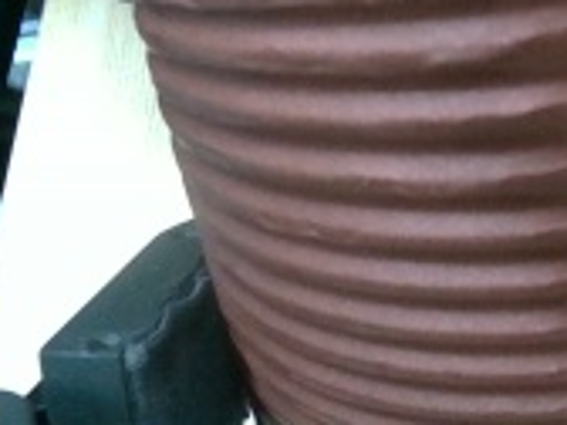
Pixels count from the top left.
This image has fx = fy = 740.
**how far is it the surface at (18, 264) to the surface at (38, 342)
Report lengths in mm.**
29 millimetres

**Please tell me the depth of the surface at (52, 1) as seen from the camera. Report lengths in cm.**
30.3 centimetres

